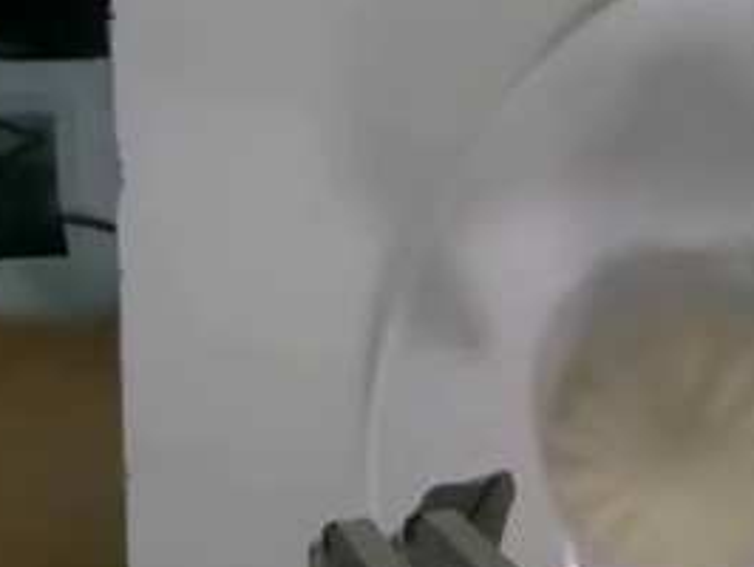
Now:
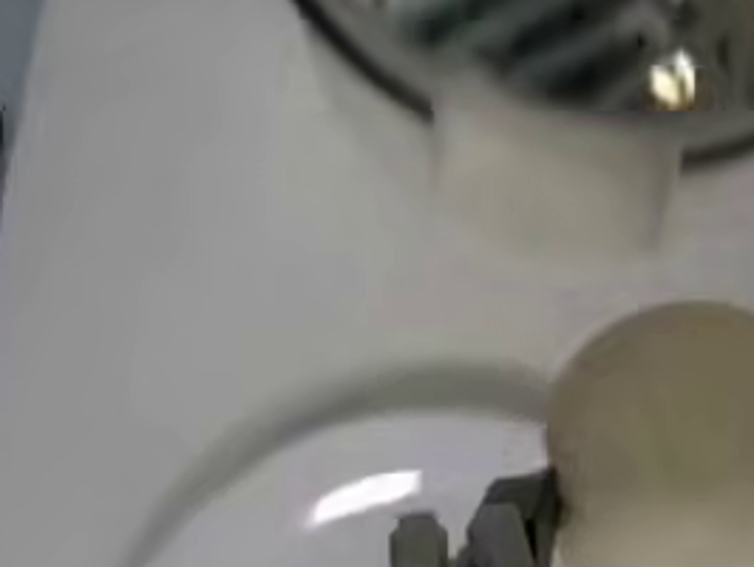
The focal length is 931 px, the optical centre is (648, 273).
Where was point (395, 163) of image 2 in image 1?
out of view
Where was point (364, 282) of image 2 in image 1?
out of view
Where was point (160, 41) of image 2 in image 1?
out of view
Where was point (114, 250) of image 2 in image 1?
out of view
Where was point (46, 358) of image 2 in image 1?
out of view
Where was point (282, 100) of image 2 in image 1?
out of view
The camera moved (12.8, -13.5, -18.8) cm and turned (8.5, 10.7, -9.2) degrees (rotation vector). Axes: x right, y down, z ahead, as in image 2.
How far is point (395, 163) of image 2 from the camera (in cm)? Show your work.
Same point in image 1: out of view, so can't triangulate
Depth ≈ 50.3 cm
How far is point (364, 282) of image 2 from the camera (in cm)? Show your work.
Same point in image 1: out of view, so can't triangulate
Depth ≈ 48.9 cm
